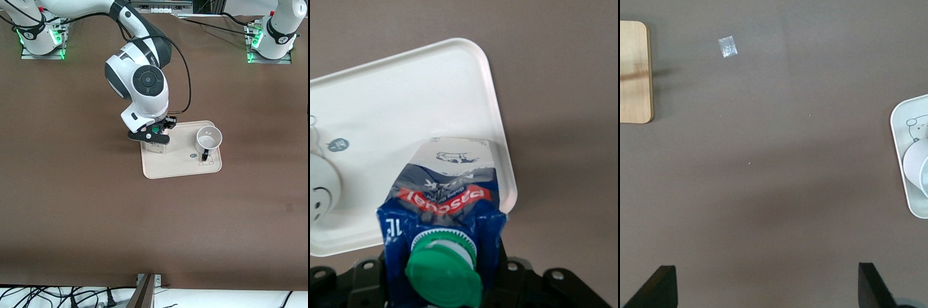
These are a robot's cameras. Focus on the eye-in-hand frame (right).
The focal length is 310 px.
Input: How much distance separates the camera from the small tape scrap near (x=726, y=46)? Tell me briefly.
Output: 0.498 metres, roughly.
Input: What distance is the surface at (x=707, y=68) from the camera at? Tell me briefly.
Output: Roughly 0.505 metres from the viewpoint.
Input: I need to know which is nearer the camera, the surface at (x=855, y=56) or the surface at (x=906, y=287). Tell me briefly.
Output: The surface at (x=855, y=56), it seems.
